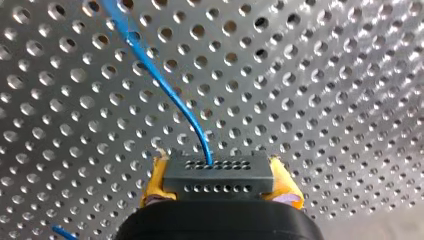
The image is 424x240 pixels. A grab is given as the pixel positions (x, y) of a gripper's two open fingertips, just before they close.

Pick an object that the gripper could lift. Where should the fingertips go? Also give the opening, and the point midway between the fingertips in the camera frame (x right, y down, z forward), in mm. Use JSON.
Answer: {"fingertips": [[160, 43], [181, 129]], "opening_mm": 50, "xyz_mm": [-22, -20, 158]}

